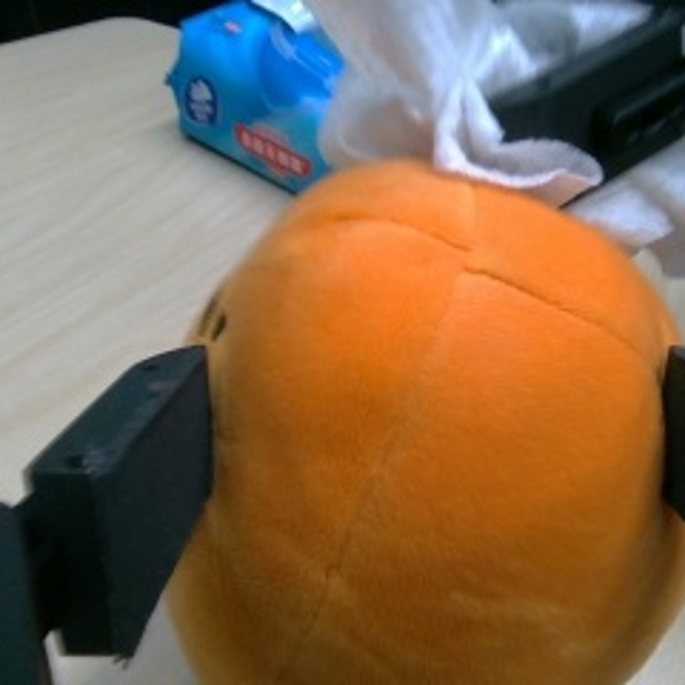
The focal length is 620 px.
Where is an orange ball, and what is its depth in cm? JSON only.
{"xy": [446, 429], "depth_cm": 7.9}
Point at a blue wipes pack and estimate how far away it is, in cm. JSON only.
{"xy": [252, 87], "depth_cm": 32.9}
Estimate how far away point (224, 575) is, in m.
0.086
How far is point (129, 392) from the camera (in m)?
0.078
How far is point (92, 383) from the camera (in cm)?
23.0
